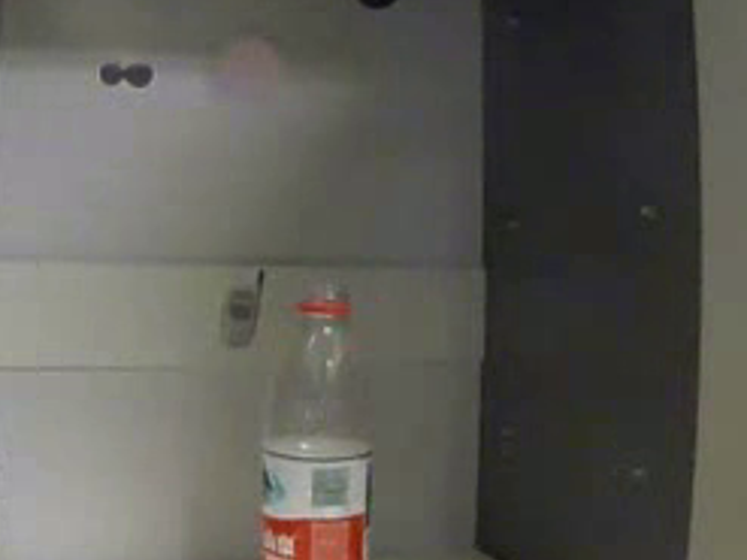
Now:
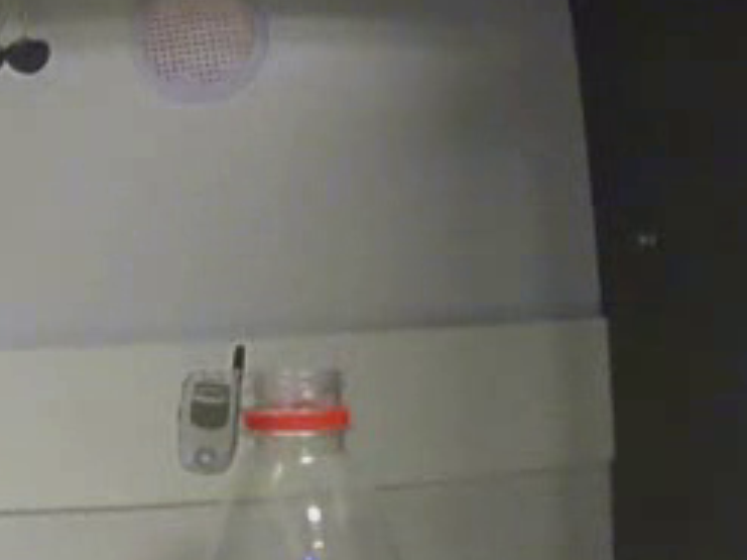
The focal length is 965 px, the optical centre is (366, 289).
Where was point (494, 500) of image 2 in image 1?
[408, 376]
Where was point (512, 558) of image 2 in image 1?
[416, 413]
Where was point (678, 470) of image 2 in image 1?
[521, 360]
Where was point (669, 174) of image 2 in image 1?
[531, 185]
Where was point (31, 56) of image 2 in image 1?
[140, 75]
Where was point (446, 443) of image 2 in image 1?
[381, 337]
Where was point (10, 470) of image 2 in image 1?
[116, 340]
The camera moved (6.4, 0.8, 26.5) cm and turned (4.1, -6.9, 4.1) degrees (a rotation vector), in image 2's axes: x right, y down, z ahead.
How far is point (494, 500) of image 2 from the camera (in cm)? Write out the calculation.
Same point in image 1: (408, 376)
Lens distortion: too large to triangulate
Estimated depth ≈ 42.9 cm
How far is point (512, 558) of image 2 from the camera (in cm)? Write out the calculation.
Same point in image 1: (416, 413)
Lens distortion: too large to triangulate
Estimated depth ≈ 43.1 cm
